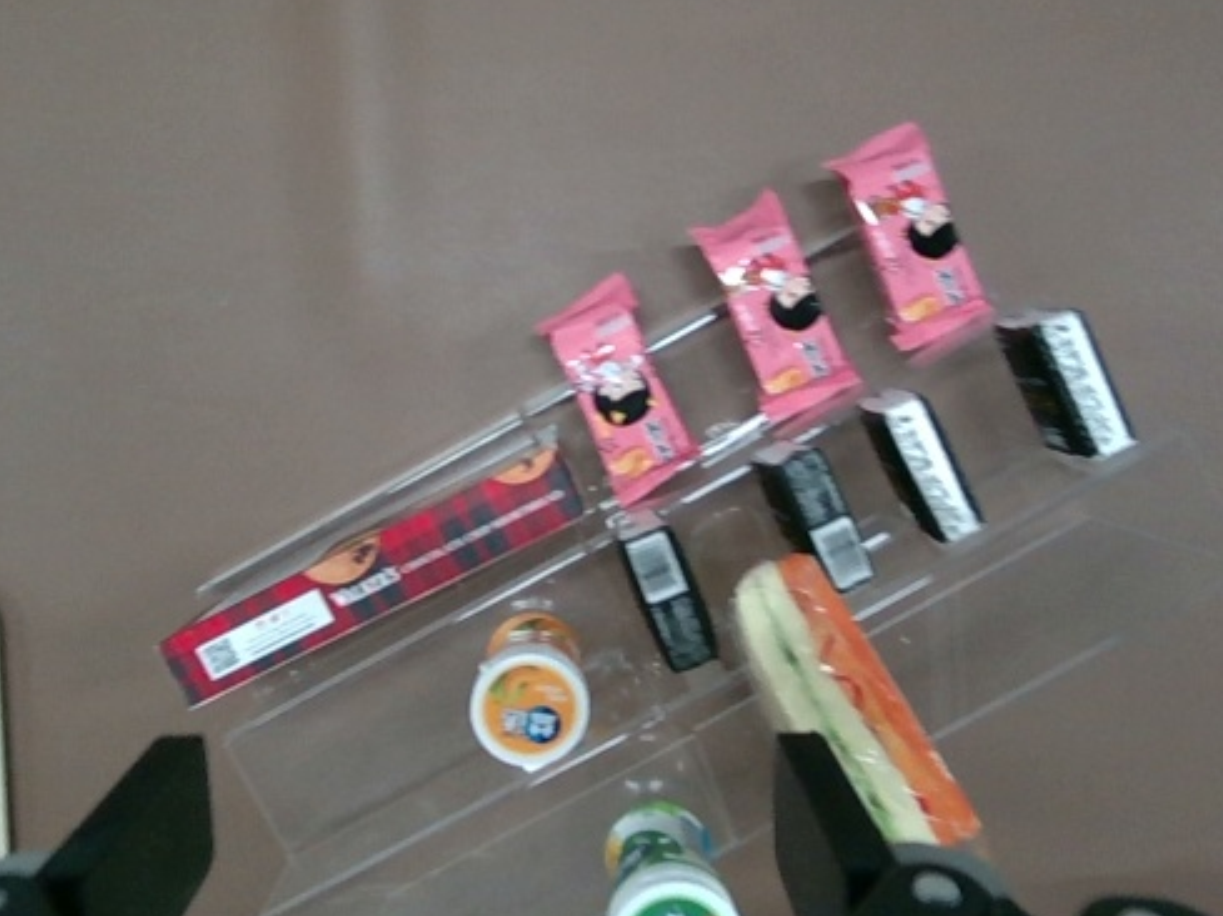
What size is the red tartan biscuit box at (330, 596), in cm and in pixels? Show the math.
True size ≈ 23.6 cm
Opposite edges: (174, 673), (572, 478)
Size in pixels = √((572 − 174)² + (673 − 478)²) = 443 px
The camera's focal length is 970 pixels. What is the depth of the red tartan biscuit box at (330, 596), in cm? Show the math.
Depth = focal length × true size / size in pixels = 970 × 23.6 / 443 = 51.7 cm
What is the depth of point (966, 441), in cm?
60.9
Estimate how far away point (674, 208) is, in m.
0.611
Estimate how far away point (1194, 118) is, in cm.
60.6
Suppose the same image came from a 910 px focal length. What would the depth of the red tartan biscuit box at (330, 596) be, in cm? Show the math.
Depth = focal length × true size / size in pixels = 910 × 23.6 / 443 = 48.5 cm
